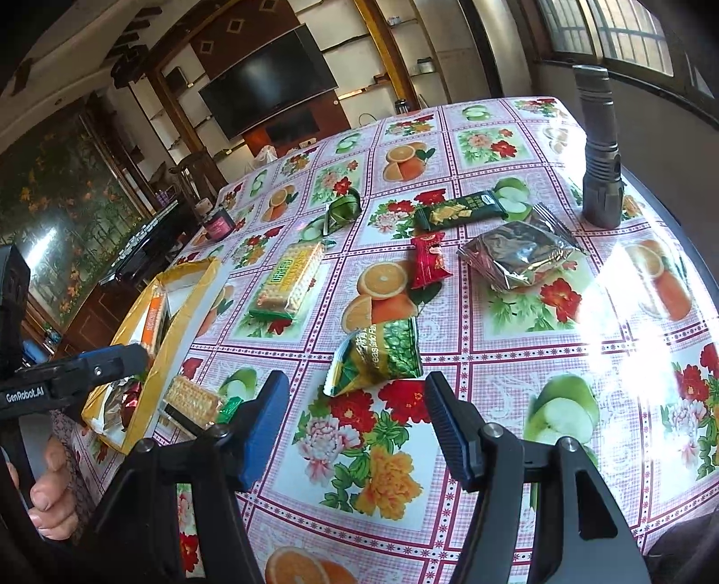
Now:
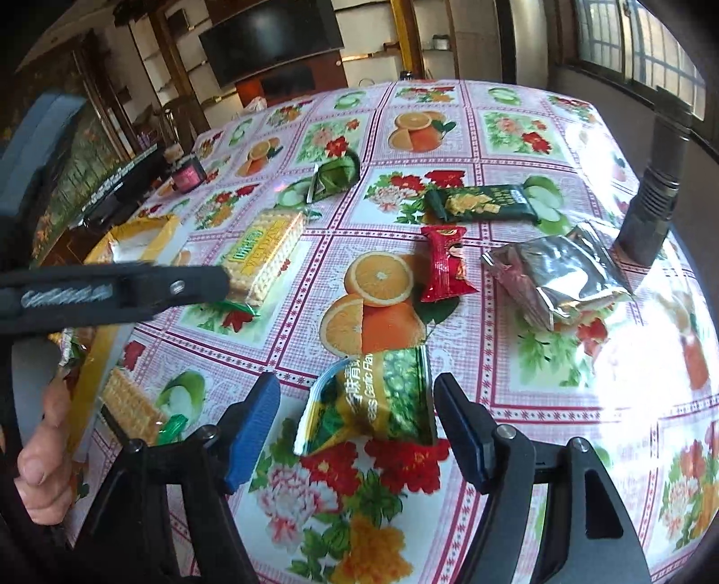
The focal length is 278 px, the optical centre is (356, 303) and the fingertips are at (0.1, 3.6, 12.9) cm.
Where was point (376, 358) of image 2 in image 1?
[378, 326]
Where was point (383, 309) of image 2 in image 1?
[386, 301]
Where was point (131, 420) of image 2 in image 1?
[194, 408]
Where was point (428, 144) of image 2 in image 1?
[415, 172]
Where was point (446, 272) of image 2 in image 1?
[427, 266]
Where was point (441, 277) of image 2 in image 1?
[424, 269]
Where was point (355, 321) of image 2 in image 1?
[366, 312]
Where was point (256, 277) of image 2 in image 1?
[291, 293]
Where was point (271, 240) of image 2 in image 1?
[299, 265]
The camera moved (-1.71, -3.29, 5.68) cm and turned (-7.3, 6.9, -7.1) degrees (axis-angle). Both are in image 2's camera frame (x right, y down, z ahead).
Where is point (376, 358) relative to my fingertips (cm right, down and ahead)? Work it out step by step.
Match in image 1: (378, 326)
Lens distortion: small
Without the rotation = (378, 326) rotated by (7.3, -6.9, 7.1) degrees = (344, 291)
Shift in y = 291 − 358 = -67 px
Pixels from centre = 291 − 303 = -12 px
Depth = (focal length × move down − pixels from centre × move ahead) ÷ shift = (278 × (-3.29) − (-12) × 5.68) ÷ (-67) = (-914.62 − (-68.16)) ÷ (-67) = -846.46 ÷ (-67) = 12.6 cm
Right of the camera = (x − centre x) × depth ÷ focal length = (376 − 356) × 12.6 ÷ 278 = 0.9 cm
Down from the camera = (y − centre y) × depth ÷ focal length = (358 − 303) × 12.6 ÷ 278 = 2.5 cm
From the fingertips = (right, down, depth) − fingertips = (0.9, 2.5, 12.6) − (0.1, 3.6, 12.9) = (0.8, -1.1, -0.3) cm
Between the fingers? maybe
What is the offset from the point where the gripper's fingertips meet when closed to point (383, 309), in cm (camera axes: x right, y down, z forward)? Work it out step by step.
Match in image 1: (386, 301)
Lens distortion: small
Without the rotation = (386, 301) rotated by (7.3, -6.9, 7.1) degrees = (355, 267)
Shift in y = 267 − 309 = -42 px
Pixels from centre = 267 − 303 = -36 px
Depth = (focal length × move down − pixels from centre × move ahead) ÷ shift = (278 × (-3.29) − (-36) × 5.68) ÷ (-42) = (-914.62 − (-204.48)) ÷ (-42) = -710.14 ÷ (-42) = 16.9 cm
Right of the camera = (x − centre x) × depth ÷ focal length = (383 − 356) × 16.9 ÷ 278 = 1.6 cm
Down from the camera = (y − centre y) × depth ÷ focal length = (309 − 303) × 16.9 ÷ 278 = 0.4 cm
From the fingertips = (right, down, depth) − fingertips = (1.6, 0.4, 16.9) − (0.1, 3.6, 12.9) = (1.5, -3.2, 4.0) cm
Between the fingers? no
